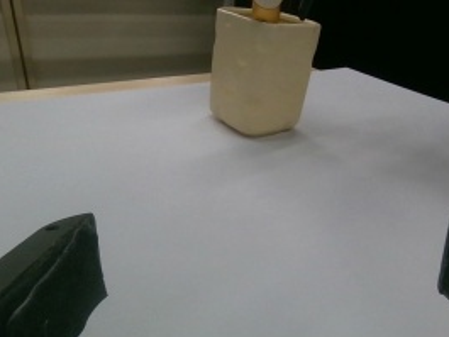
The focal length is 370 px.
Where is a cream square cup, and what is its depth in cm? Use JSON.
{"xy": [261, 58], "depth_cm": 32.6}
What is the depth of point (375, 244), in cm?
25.5
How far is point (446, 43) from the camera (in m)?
0.83
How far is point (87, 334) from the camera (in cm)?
17.1
